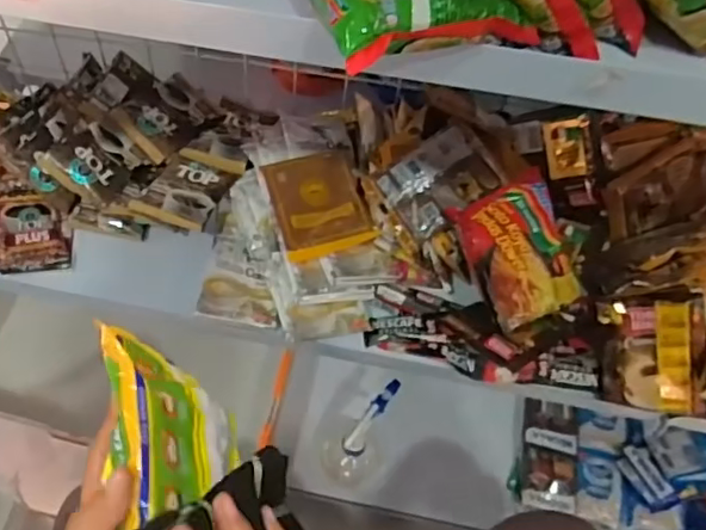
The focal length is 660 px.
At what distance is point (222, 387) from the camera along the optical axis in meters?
1.05

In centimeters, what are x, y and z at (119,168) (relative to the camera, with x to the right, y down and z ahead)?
(-26.4, -10.9, 72.3)

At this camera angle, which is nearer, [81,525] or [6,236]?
[81,525]

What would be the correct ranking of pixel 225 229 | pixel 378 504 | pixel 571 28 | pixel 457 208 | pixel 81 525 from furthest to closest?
pixel 378 504
pixel 225 229
pixel 457 208
pixel 571 28
pixel 81 525

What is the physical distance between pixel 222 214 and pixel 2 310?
0.51 meters

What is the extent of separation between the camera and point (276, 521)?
343 millimetres

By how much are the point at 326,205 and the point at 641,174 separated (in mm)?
328

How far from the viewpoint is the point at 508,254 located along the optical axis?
2.116ft

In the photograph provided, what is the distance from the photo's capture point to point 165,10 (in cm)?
39.7

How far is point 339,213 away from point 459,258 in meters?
0.13

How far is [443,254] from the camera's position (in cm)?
68.7

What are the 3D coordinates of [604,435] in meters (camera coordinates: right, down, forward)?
(0.364, 0.247, 1.033)

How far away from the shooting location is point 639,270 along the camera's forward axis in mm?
660

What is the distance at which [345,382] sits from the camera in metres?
1.09

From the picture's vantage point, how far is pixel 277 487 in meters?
0.35

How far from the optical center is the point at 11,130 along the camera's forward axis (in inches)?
27.78

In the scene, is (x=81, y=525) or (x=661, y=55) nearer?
(x=81, y=525)

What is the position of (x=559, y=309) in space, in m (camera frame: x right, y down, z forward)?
(0.198, 0.042, 0.671)

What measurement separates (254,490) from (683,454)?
2.796ft

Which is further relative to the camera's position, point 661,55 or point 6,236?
point 6,236

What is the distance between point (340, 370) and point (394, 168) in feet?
1.64

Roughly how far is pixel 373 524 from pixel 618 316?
65.0 centimetres

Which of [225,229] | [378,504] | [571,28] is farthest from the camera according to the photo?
[378,504]
